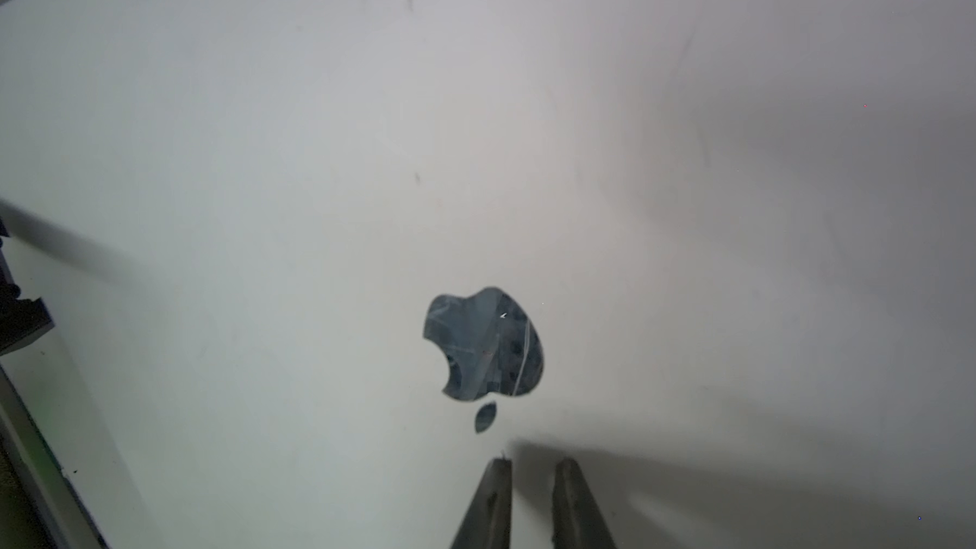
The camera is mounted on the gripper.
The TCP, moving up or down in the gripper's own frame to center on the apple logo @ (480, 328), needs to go 1.1in up.
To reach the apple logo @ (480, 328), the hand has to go left.
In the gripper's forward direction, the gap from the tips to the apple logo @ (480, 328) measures 0.9in.
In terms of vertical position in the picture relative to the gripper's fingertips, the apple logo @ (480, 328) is further up.
